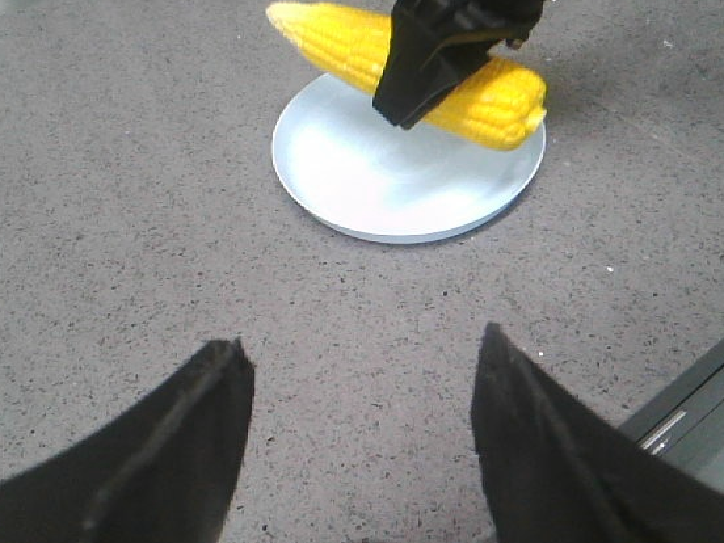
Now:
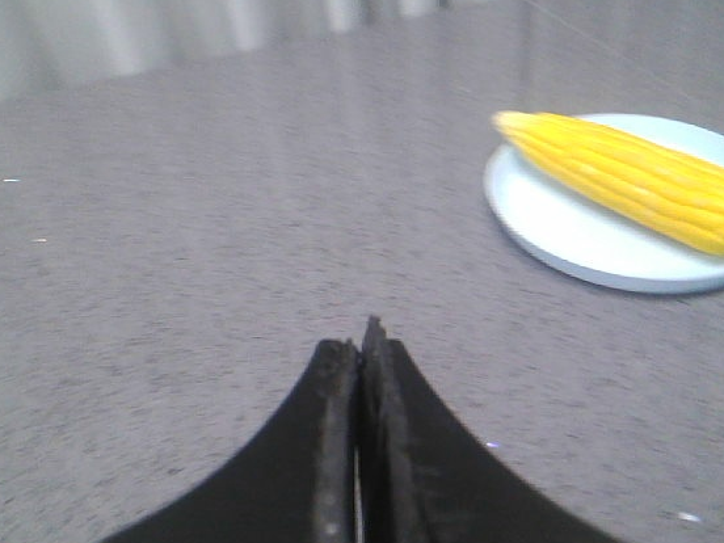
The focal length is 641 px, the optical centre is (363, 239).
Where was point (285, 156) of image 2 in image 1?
[54, 154]
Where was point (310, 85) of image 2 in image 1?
[68, 57]
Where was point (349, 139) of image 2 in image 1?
[123, 120]
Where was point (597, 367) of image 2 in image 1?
[391, 329]
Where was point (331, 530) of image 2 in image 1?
on the gripper
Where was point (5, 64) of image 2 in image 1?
out of view
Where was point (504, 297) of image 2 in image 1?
[302, 274]
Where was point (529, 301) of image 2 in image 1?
[325, 273]
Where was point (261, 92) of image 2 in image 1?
[13, 75]
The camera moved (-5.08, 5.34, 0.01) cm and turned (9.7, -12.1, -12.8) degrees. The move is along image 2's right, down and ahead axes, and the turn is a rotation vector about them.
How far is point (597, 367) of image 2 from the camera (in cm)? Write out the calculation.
Match in image 1: (391, 329)
Lens distortion: small
Without the rotation = (391, 329) rotated by (-9.7, 12.1, 12.8) degrees = (498, 468)
Disparity in y = 468 − 367 = 101 px
Pixels from centre = 468 − 239 = 229 px
Depth = (focal length × move down − pixels from centre × move ahead) / disparity = (641 × 5.34 − 229 × 0.01) / 101 = (3422.94 − 2.29) / 101 = 3420.65 / 101 = 33.9 cm
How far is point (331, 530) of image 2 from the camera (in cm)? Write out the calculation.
Match in image 1: it moves with the camera, so can't triangulate
Depth by eye ≈ 6.2 cm
